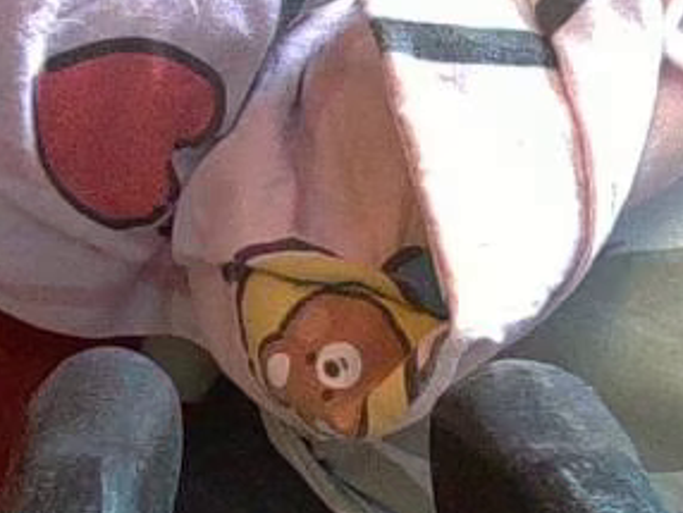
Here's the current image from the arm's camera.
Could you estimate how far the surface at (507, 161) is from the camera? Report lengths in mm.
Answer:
235 mm.
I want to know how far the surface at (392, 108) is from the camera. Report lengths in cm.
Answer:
23.9 cm.
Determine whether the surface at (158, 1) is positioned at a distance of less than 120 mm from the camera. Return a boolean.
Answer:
False
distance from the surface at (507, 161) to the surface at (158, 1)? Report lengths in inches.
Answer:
4.3 in.
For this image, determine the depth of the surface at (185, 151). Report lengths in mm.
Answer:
300 mm.
